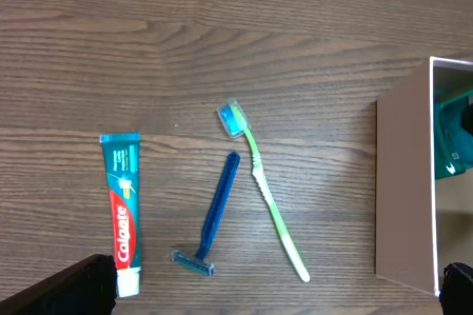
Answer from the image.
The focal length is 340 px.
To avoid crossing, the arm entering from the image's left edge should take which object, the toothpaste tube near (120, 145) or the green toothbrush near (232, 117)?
The toothpaste tube.
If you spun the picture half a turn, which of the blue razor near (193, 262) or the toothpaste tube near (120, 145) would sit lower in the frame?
The toothpaste tube.
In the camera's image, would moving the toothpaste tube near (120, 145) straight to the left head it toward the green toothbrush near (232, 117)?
No.
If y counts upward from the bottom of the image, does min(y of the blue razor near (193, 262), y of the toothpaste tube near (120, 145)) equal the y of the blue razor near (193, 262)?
Yes.
